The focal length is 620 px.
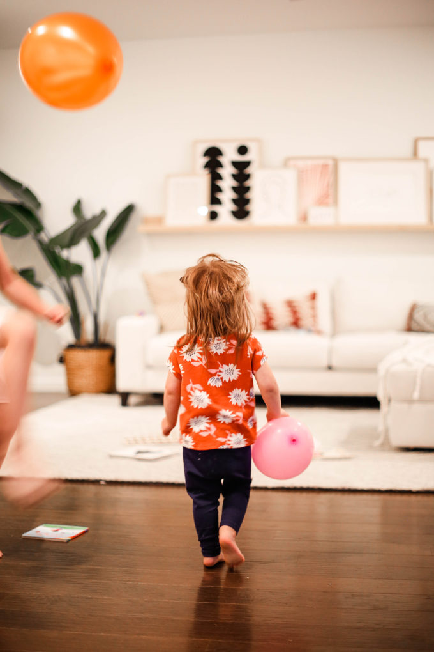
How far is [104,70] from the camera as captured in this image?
1765 mm

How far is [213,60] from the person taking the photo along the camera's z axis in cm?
471

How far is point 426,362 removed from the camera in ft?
8.91

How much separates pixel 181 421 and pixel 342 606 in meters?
0.56

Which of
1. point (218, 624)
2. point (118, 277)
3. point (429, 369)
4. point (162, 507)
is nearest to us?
point (218, 624)

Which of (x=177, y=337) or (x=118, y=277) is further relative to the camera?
(x=118, y=277)

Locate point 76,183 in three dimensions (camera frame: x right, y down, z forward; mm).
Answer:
(-1112, -1127, 4891)

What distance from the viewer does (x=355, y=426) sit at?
3322 mm

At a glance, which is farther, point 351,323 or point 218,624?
point 351,323

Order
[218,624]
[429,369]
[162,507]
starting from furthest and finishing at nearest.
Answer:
1. [429,369]
2. [162,507]
3. [218,624]

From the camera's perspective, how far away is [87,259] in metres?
4.87

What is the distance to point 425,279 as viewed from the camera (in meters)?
4.57

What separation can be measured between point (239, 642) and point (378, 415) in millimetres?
2685

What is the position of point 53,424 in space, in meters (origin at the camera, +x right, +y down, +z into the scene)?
(-0.89, 0.54, 3.37)

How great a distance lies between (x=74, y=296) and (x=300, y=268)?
1.74 m

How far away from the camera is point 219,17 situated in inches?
172

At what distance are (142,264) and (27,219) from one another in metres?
0.92

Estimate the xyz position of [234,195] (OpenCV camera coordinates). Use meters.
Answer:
(0.13, -0.98, 4.64)

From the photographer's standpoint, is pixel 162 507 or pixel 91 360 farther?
pixel 91 360

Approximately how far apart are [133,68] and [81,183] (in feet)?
3.19

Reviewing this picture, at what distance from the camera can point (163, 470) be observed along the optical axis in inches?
95.7

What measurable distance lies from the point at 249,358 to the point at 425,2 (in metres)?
3.67

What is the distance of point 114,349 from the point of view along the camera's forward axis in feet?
15.0
